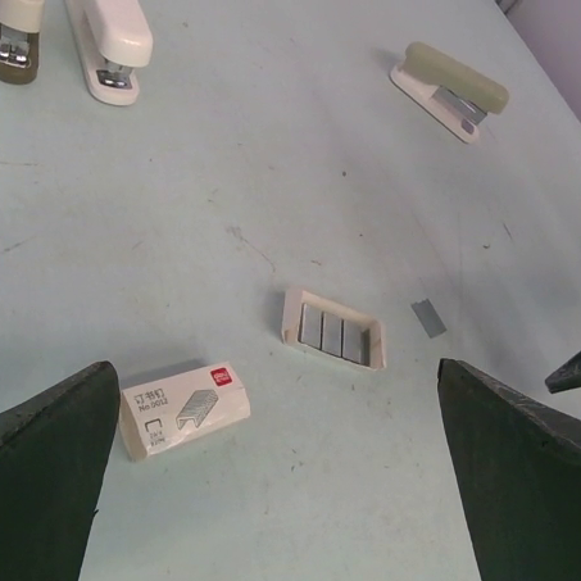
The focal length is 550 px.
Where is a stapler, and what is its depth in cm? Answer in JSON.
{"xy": [445, 86], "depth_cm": 51.4}
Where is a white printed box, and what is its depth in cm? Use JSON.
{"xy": [180, 407], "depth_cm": 23.6}
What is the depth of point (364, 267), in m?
0.37
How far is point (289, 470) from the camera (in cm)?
26.9
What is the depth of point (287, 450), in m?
0.28
